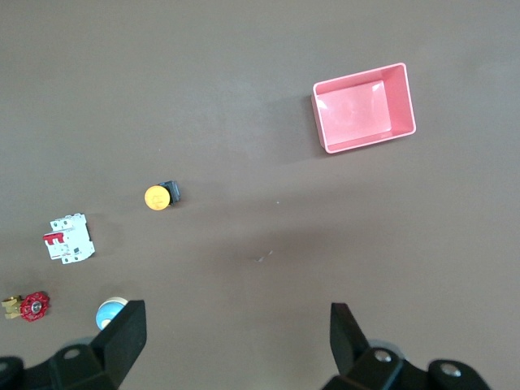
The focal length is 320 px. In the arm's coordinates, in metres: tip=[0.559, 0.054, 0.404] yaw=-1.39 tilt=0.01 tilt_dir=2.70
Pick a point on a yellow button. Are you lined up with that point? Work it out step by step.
Yellow button: at (158, 195)
Spot straight below the gripper: (254, 202)
Offset right in the picture ≈ -0.150 m
Offset up in the picture ≈ 0.022 m
Picture right, in the arm's axes = (cos(yaw), sin(yaw)) = (cos(-1.39), sin(-1.39)) = (0.180, -0.984)
Picture up, in the arm's axes = (-sin(yaw), cos(yaw)) = (0.984, 0.180)
Move = offset right × picture right + offset up × picture up = -0.150 × (0.180, -0.984) + 0.022 × (0.984, 0.180) = (-0.005, 0.152) m
New position = tip + move = (0.559, 0.054) + (-0.005, 0.152) = (0.554, 0.206) m
Length of the move = √((-0.005)² + 0.152²) = 0.152 m
Lined up (within 0.02 m)? 0.152 ≥ 0.02, so no
